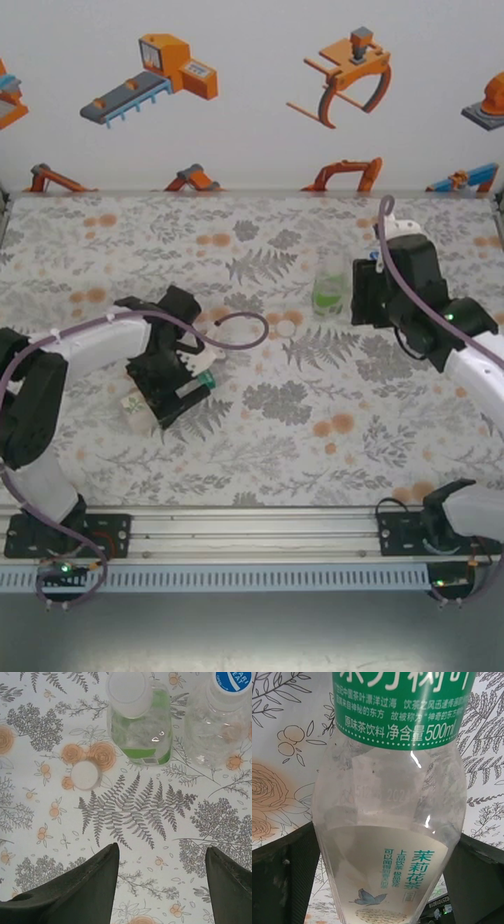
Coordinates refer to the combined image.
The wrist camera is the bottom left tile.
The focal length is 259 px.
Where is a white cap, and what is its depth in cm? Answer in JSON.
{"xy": [84, 774], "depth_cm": 33.6}
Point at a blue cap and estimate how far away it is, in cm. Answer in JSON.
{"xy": [233, 675], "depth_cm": 17.5}
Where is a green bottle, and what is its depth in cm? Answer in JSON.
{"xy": [144, 733], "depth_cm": 22.3}
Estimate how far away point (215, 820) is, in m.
0.334
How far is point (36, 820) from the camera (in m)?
0.350
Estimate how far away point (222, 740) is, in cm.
23.3
